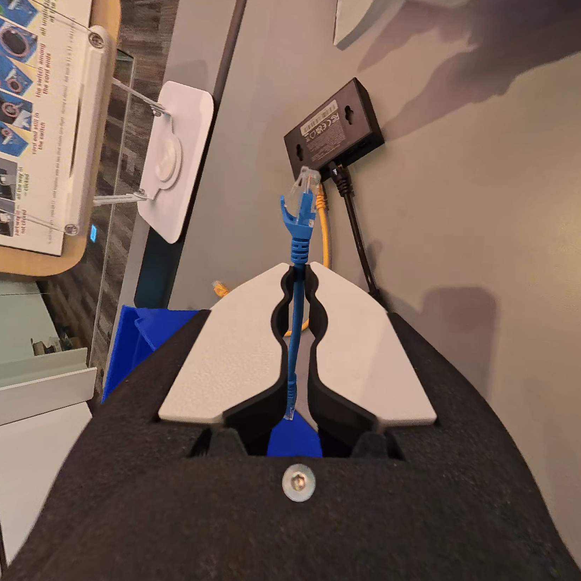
Tell me the distance from the viewpoint to the spot at pixel x=442, y=491.
About 0.048 meters.
Depth to the spot at pixel x=230, y=457, please.
About 0.057 meters.
Could you estimate how far the spot at pixel x=95, y=314 is from the camera?
About 3.006 meters.
What margin of depth does the spot at pixel x=111, y=81 have over the switch seen at x=332, y=129?
About 0.062 meters.
How far away from the viewer does the spot at pixel x=3, y=420 sit?
About 2.647 meters.
Find out if the spot at pixel x=518, y=68 is farther than 0.074 meters from the camera
Answer yes or no.
Yes.
